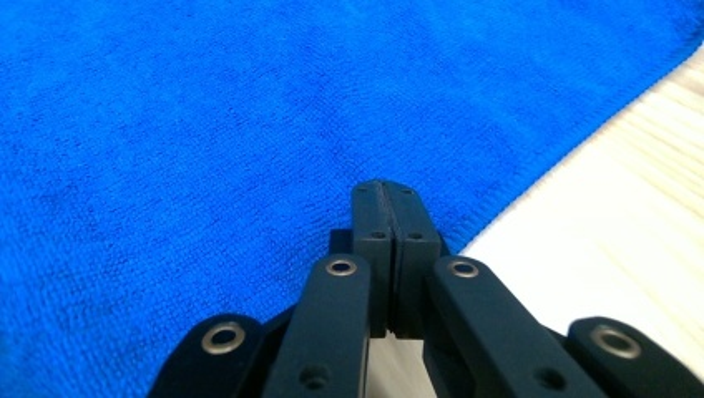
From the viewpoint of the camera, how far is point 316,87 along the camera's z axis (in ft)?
0.573

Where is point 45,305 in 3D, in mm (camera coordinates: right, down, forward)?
(-91, 32, 107)

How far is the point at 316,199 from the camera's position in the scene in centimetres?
14.0

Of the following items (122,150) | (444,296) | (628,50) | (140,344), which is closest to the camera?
(444,296)

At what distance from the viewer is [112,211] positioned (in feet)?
0.451

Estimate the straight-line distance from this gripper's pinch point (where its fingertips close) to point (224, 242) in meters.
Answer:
0.057

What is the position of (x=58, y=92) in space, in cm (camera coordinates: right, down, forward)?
(-14.1, -5.2, 17.3)

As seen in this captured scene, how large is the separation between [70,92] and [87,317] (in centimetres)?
12.5

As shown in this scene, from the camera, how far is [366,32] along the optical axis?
7.49 inches

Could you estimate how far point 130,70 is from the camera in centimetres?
18.0

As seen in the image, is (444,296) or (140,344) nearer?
(444,296)

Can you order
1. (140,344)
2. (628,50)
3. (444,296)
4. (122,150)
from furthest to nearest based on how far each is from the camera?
(628,50), (122,150), (140,344), (444,296)

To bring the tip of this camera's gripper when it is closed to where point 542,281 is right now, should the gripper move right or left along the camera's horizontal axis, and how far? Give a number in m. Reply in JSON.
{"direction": "right", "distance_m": 0.060}

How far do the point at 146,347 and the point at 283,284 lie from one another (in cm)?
4.1

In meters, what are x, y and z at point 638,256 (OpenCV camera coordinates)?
(0.105, 0.021, 0.131)

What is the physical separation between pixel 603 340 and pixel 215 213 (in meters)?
0.124

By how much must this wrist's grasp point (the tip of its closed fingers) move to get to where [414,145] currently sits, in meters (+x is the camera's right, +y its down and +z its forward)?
(0.019, -0.030, 0.048)

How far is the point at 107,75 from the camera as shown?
178mm

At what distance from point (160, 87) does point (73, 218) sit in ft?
0.247

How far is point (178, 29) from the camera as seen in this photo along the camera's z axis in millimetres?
191

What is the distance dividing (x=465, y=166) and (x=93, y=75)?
0.605 feet

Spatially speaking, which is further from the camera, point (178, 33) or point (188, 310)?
point (178, 33)

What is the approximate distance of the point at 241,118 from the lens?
6.58 inches

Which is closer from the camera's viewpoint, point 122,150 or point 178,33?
point 122,150

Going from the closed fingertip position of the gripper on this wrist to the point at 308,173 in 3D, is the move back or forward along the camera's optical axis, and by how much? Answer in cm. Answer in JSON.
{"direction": "forward", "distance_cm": 3.7}

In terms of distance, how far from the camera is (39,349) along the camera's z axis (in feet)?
0.321

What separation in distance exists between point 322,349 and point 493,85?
163 millimetres
